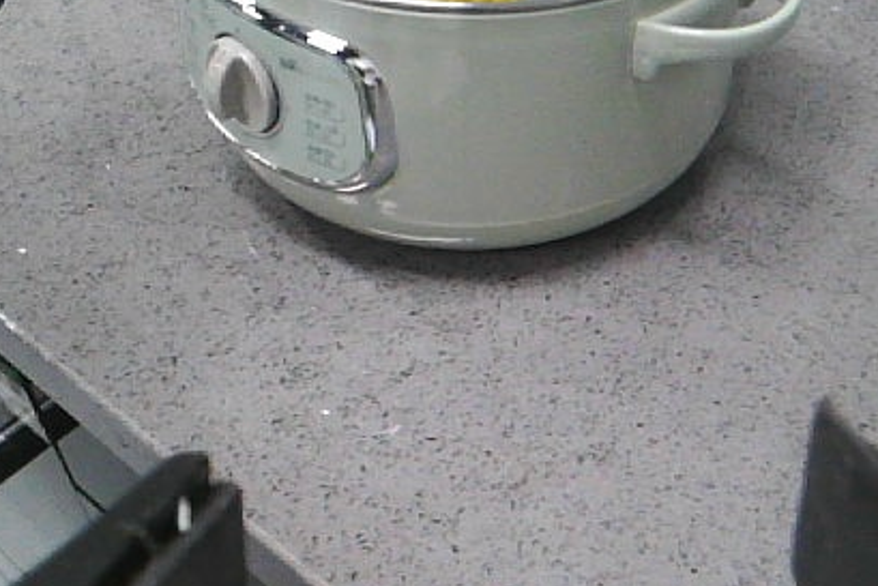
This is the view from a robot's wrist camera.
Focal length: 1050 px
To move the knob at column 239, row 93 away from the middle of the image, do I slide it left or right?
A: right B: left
B
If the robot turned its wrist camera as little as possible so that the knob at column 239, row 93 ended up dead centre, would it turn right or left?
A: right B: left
B
